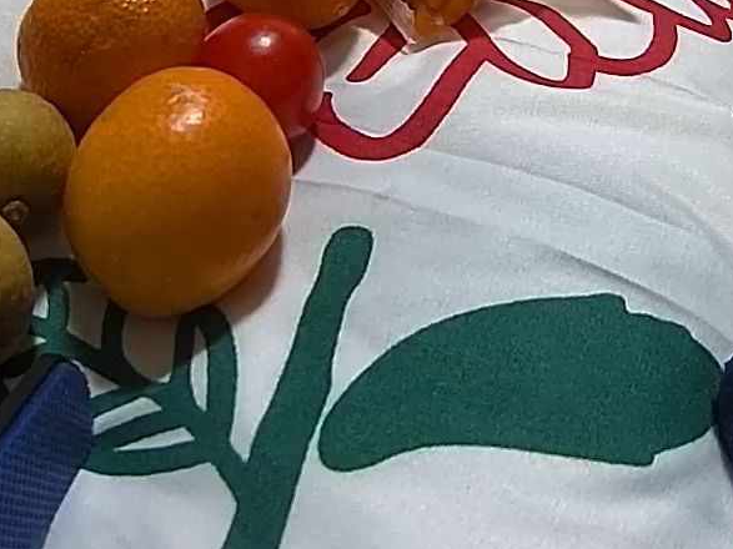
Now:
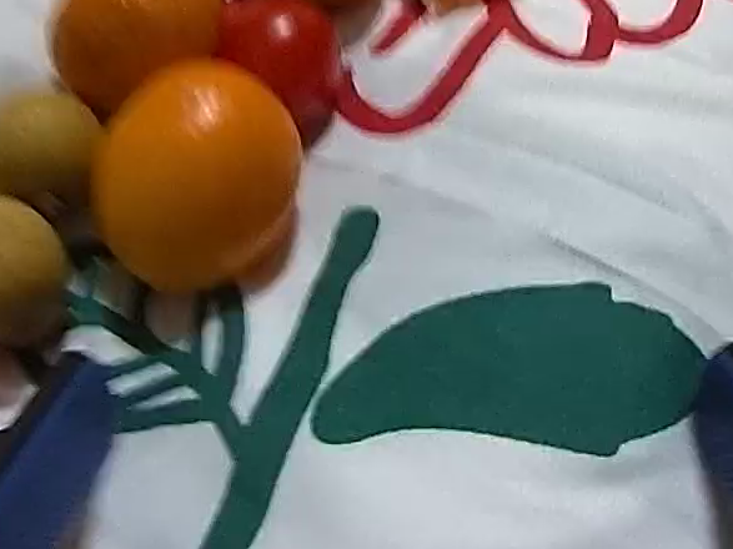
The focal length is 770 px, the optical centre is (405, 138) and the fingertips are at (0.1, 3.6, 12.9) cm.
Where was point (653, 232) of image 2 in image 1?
[657, 246]
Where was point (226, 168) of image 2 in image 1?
[217, 170]
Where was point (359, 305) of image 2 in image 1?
[359, 323]
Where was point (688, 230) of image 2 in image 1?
[691, 243]
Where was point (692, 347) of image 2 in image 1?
[709, 357]
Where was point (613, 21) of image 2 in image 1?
[593, 53]
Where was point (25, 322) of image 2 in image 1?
out of view
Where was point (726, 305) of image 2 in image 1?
out of view
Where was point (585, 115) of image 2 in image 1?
[575, 136]
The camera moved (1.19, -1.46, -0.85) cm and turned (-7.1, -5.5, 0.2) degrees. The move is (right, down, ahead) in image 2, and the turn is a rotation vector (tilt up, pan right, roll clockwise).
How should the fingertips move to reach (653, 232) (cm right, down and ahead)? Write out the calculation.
In image 1: (657, 246)
Lens distortion: small
Corrected for the turn = (657, 246) rotated by (7.1, 5.5, -0.2) degrees = (739, 151)
Shift in x = 739 - 653 = 86 px
Pixels from centre = 739 - 405 = 334 px
Depth = (focal length · move right - pixels from centre · move ahead) / shift = (770 · 1.19 - 334 · (-0.85)) / 86 = (916.3 - (-283.9)) / 86 = 1200.2 / 86 = 14.0 cm
Right of the camera ≈ 4.7 cm
Down from the camera ≈ 1.8 cm
From the fingertips = (right, down, depth) - fingertips = (4.7, 1.8, 14.0) - (0.1, 3.6, 12.9) = (4.6, -1.8, 1.1) cm
Between the fingers? no
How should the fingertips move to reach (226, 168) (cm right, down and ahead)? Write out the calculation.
In image 1: (217, 170)
Lens distortion: small
Corrected for the turn = (217, 170) rotated by (7.1, 5.5, -0.2) degrees = (293, 75)
Shift in y = 75 - 168 = -93 px
Pixels from centre = 75 - 138 = -63 px
Depth = (focal length · move down - pixels from centre · move ahead) / shift = (770 · (-1.46) - (-63) · (-0.85)) / (-93) = (-1124.2 - 53.55) / (-93) = -1177.75 / (-93) = 12.7 cm
Right of the camera = (x - centre x) · depth / focal length = (226 - 405) · 12.7 / 770 = -3.0 cm
Down from the camera = (y - centre y) · depth / focal length = (168 - 138) · 12.7 / 770 = 0.5 cm
From the fingertips = (right, down, depth) - fingertips = (-3.0, 0.5, 12.7) - (0.1, 3.6, 12.9) = (-3.1, -3.1, -0.2) cm
Between the fingers? no
